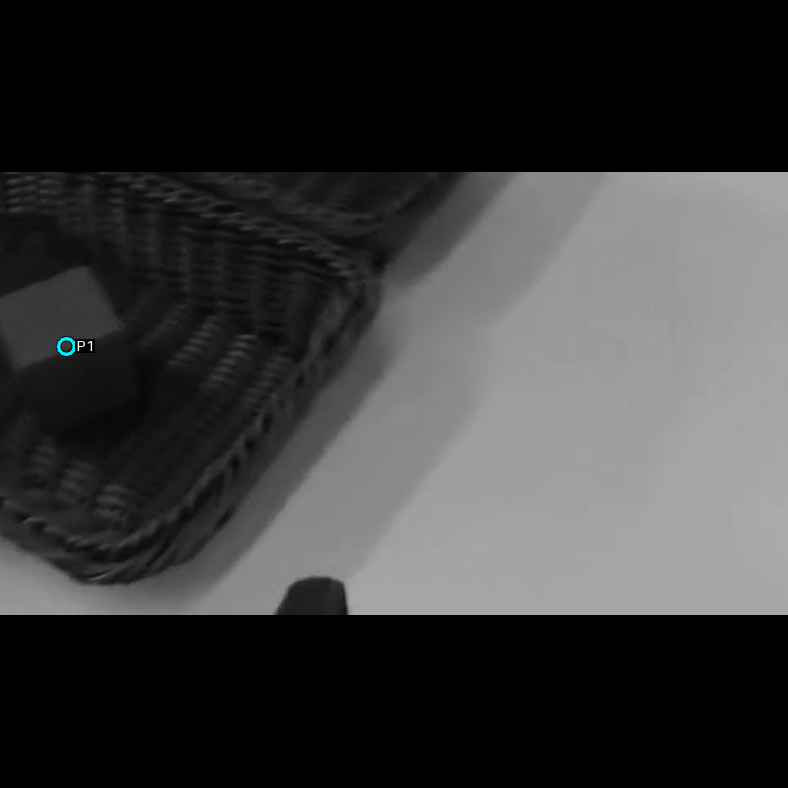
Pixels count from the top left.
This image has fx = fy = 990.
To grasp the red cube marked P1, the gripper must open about 4.8 centimeters.
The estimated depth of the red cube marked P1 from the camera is 44.4 centimeters.
